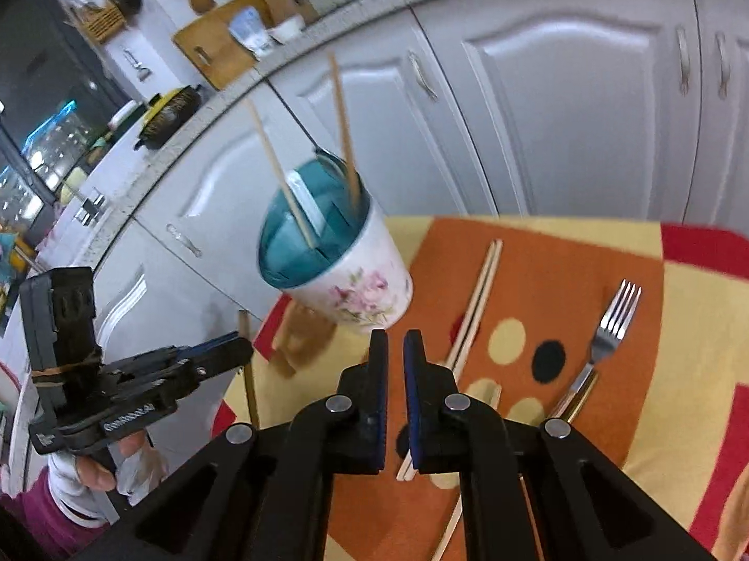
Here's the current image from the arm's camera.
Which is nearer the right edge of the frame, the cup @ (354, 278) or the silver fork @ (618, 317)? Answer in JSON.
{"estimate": "the silver fork"}
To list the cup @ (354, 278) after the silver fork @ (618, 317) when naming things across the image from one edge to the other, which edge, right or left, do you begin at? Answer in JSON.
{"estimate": "right"}
